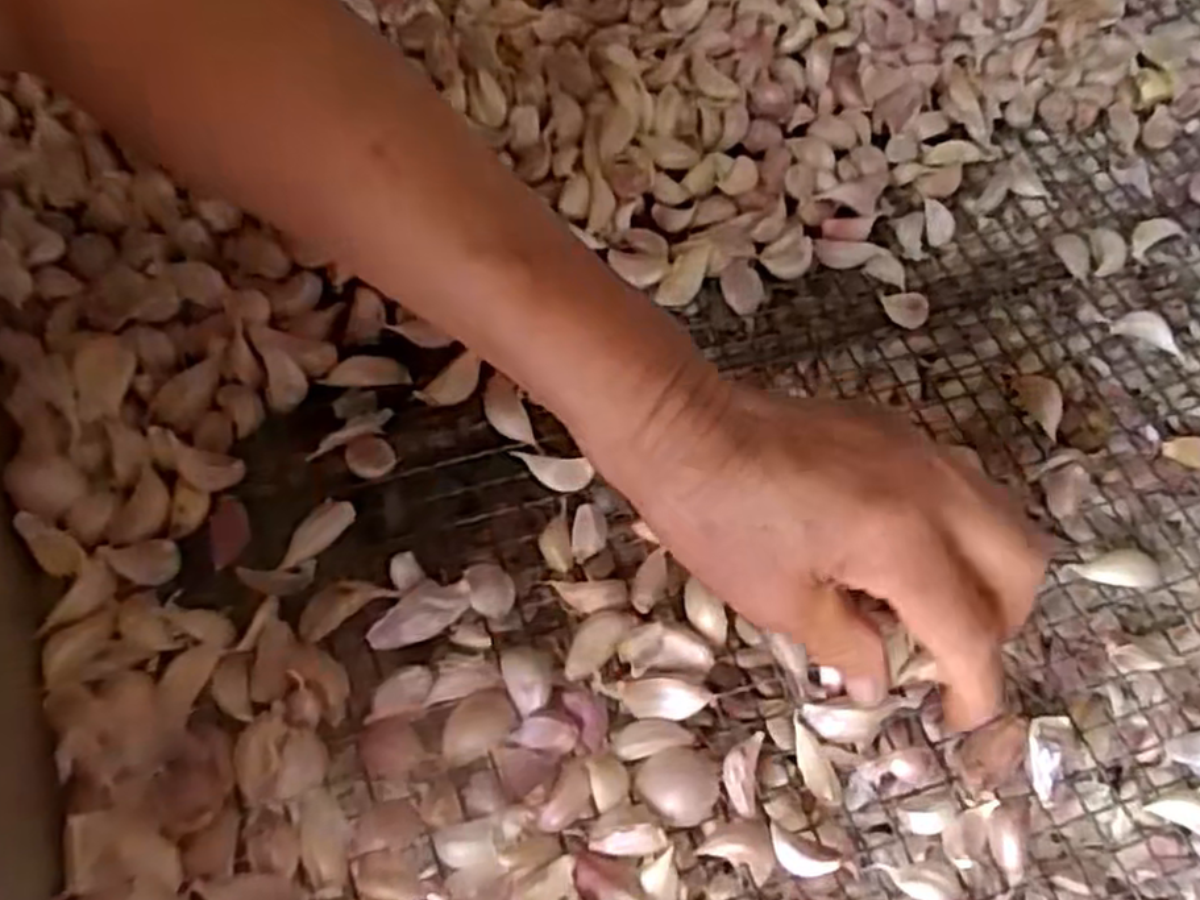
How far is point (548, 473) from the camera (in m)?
0.359
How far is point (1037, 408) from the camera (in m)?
0.397
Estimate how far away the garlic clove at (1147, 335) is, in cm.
41.7
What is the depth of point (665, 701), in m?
0.321
